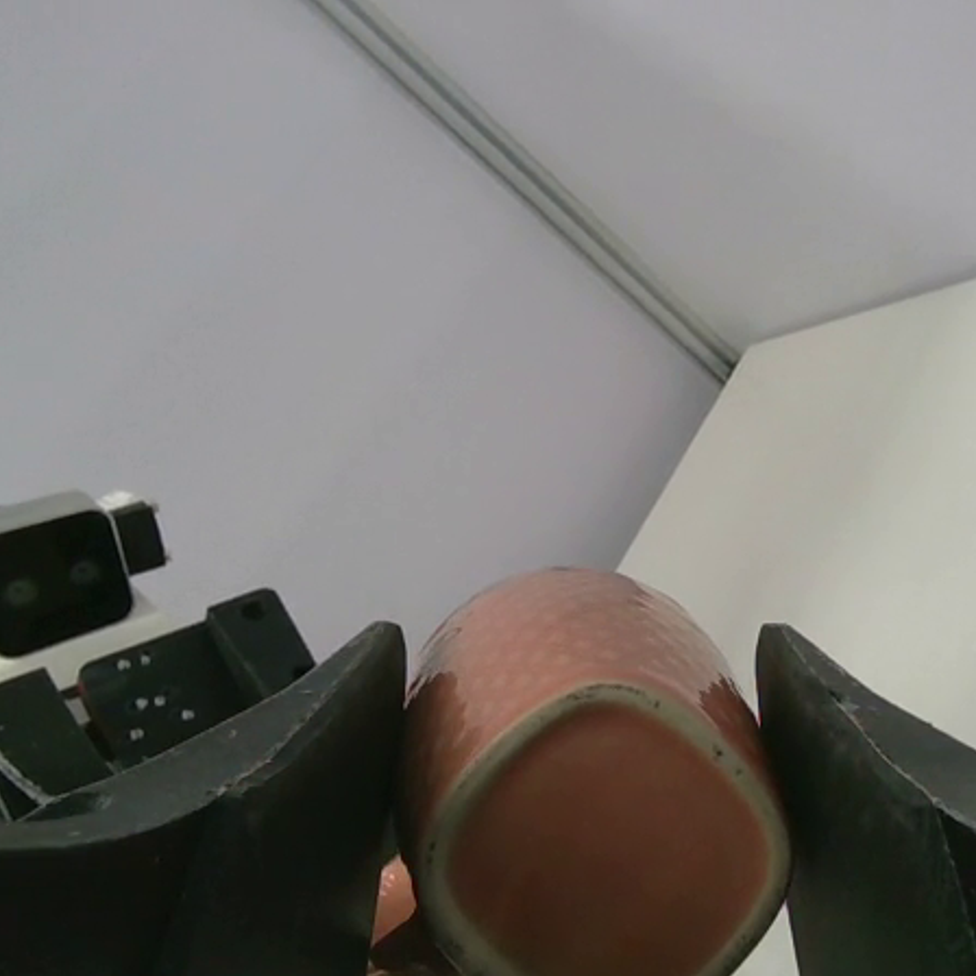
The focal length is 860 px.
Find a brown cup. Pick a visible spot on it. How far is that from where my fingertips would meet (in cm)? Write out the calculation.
Where the fingertips would meet: at (588, 644), depth: about 14.9 cm
Brown cup: at (593, 835), depth: about 10.6 cm
Ahead = object depth - fingertip depth = 10.6 - 14.9 = -4.3 cm
Right of the fingertips: about 0.2 cm
Down from the fingertips: about 1.8 cm
Distance = sqrt(ahead^2 + right^2 + down^2) = sqrt((-4.3)^2 + 0.2^2 + 1.8^2) = 4.7 cm
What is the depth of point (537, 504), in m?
0.86
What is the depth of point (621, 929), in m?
0.11
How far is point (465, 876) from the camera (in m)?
0.10
